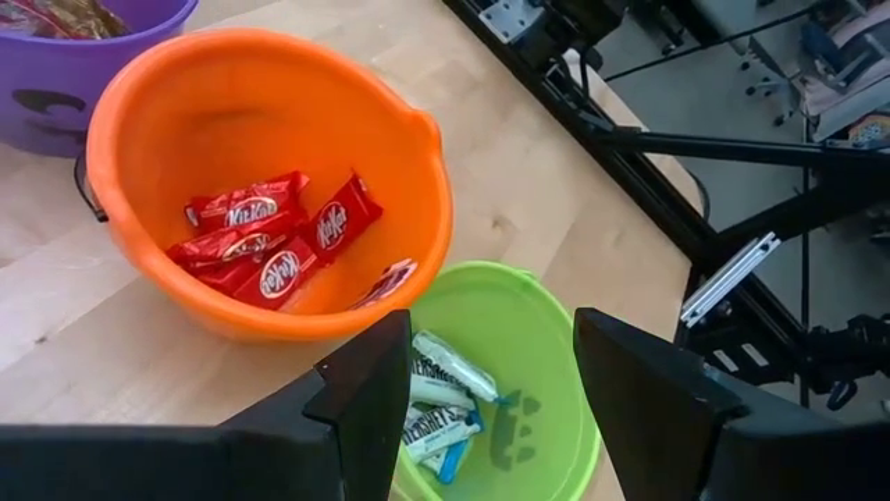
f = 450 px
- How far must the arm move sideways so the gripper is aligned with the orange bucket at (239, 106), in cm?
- Left by 13.5 cm
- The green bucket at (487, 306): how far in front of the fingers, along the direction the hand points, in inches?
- 7.4 in
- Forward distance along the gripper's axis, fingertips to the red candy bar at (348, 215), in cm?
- 20.5 cm
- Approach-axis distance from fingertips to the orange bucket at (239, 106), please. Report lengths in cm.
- 18.3 cm
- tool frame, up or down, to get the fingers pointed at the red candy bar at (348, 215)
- Down
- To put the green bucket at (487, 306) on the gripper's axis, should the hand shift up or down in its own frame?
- Down
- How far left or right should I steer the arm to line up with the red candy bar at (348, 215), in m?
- Left by 0.080 m
